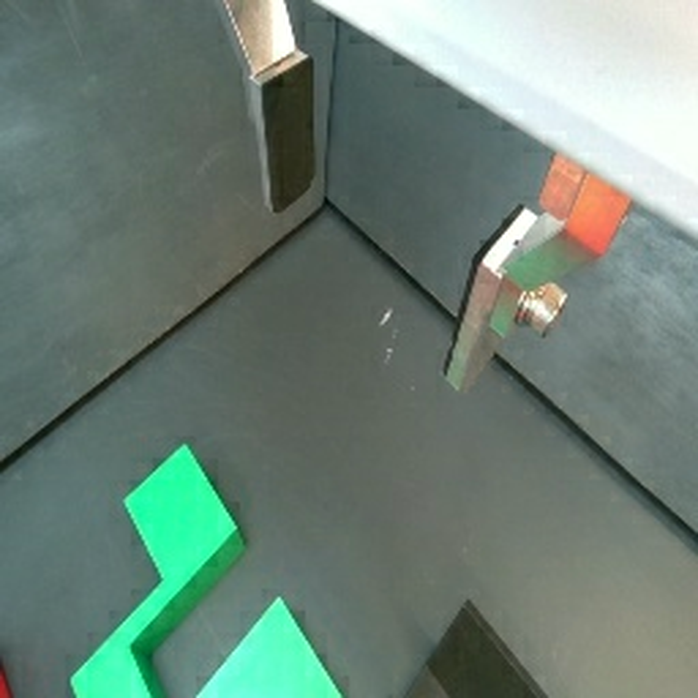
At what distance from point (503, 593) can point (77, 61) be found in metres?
0.41

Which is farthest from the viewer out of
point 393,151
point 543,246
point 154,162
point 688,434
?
point 393,151

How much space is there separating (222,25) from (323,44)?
104mm

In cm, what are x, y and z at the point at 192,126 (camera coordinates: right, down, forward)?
(-12.6, -14.3, 35.9)

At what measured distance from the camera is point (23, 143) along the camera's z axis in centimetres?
29.9

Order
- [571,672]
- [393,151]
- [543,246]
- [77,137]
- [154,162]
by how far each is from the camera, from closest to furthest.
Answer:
[543,246], [571,672], [77,137], [154,162], [393,151]

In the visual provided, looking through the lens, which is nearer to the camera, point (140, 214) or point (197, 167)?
point (140, 214)

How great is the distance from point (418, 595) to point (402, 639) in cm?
2.3

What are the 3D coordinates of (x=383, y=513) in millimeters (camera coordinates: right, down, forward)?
(29, 84, 295)

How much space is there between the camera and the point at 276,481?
0.30m

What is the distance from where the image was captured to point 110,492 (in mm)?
300

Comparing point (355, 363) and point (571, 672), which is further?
point (355, 363)

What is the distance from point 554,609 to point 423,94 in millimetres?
324

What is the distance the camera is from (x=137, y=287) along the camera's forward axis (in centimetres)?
34.4

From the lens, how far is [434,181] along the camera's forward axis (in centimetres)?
37.9

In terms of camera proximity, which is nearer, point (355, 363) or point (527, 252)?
point (527, 252)

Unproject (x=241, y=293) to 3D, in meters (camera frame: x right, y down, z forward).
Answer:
(-0.090, -0.040, 0.387)

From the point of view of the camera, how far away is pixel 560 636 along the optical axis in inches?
10.23

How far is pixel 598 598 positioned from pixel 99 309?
1.263ft

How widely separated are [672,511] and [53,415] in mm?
451

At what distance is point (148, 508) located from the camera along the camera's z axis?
0.26m

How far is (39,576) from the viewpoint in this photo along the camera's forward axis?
0.27m

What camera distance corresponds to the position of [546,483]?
0.31 metres
